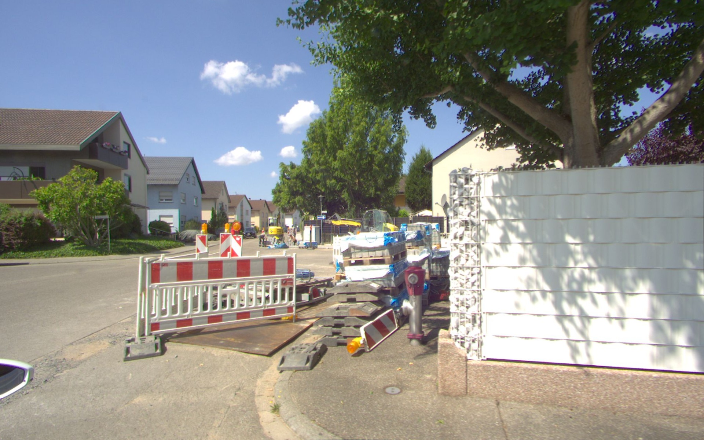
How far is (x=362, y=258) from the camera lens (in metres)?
5.66

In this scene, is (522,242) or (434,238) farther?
(434,238)

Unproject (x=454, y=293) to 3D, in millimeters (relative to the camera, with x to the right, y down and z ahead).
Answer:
(2279, 1433, 8057)

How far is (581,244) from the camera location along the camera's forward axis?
3054 mm

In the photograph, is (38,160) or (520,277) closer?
(520,277)

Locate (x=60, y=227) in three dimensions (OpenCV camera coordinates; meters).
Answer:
(-17.91, 0.02, 22.08)

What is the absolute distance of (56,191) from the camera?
20.3m

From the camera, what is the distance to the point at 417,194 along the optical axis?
40.8m

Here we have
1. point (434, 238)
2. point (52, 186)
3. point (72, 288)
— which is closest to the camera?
point (72, 288)

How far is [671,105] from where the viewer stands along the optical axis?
3.73 m

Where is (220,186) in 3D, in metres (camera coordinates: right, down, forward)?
(-24.74, -7.24, 67.58)

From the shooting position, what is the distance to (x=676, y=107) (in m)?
3.73

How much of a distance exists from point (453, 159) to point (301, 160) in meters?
13.1

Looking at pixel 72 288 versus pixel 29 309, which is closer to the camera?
pixel 29 309

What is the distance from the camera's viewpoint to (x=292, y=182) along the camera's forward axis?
111ft

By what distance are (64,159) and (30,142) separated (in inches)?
79.2

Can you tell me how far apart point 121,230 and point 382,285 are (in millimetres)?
27276

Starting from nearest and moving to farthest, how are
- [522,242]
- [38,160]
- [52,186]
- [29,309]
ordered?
[522,242] → [29,309] → [52,186] → [38,160]

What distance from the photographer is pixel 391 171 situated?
99.2 feet

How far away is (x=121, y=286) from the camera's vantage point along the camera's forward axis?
863 cm

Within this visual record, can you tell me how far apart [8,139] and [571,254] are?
33.2 meters

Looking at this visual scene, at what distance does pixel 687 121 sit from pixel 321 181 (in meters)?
28.0

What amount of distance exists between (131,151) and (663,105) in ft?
121
